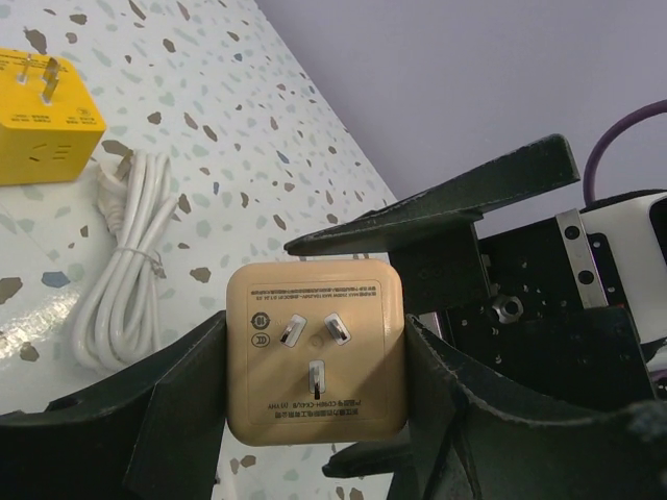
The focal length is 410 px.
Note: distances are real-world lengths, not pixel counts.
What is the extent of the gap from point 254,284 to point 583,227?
0.14 meters

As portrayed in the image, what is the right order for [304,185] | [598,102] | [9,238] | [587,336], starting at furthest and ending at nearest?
1. [598,102]
2. [304,185]
3. [9,238]
4. [587,336]

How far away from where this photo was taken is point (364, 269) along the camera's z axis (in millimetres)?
128

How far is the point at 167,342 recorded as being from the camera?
300 mm

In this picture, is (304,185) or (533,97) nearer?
(304,185)

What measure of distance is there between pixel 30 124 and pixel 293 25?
53.9 cm

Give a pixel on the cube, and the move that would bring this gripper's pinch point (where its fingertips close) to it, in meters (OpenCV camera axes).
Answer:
[315,355], offset (0.001, 0.006, -0.027)

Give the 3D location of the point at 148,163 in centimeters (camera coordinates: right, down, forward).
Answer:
(-14.2, -6.7, 30.0)

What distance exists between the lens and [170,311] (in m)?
0.31

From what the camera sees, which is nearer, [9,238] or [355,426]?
[355,426]

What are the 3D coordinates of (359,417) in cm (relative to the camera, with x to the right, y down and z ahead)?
(0.5, 4.8, 11.8)

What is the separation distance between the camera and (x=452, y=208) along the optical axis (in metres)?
0.17

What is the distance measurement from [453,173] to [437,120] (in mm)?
93

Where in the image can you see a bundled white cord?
(126,271)

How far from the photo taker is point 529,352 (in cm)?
17.1

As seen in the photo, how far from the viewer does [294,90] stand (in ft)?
1.99

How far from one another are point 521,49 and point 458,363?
24.33 inches

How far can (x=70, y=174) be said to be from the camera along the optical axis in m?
0.29

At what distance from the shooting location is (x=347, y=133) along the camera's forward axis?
2.215 feet
